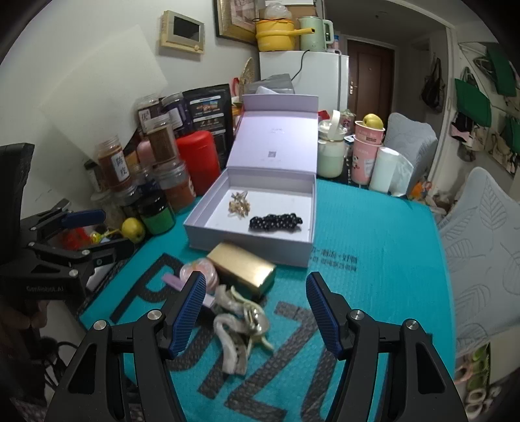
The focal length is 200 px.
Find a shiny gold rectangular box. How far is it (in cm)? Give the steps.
Position in the image: (240, 267)
Opposite edges: (233, 283), (248, 251)
Size in pixels = √((248 - 233)² + (283 - 251)²) = 35 px
Real size ≈ 5.4 cm
Distance = focal length · real size / size in pixels = 200 · 5.4 / 35 = 30.9 cm
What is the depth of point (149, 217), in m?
0.373
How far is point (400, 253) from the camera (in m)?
0.317
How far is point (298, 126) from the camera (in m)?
0.495
